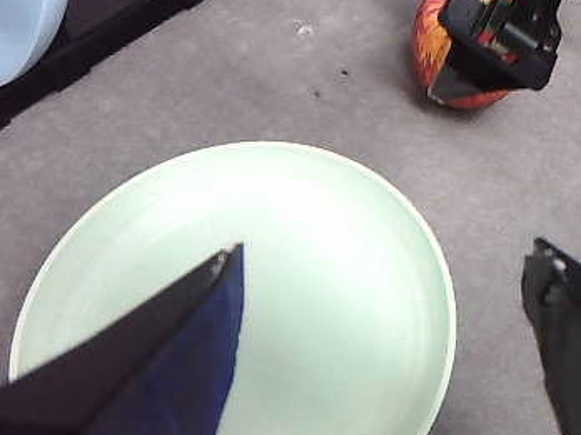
(1) A person stands in front of the camera, facing it. Which of their hands, left or right, is nearer to the apple?
[A] right [B] left
Solution: [B] left
(2) In a list sorted by increasing x-coordinate, would an object exactly at the image centre come after or before the apple?
[A] after [B] before
Solution: [B] before
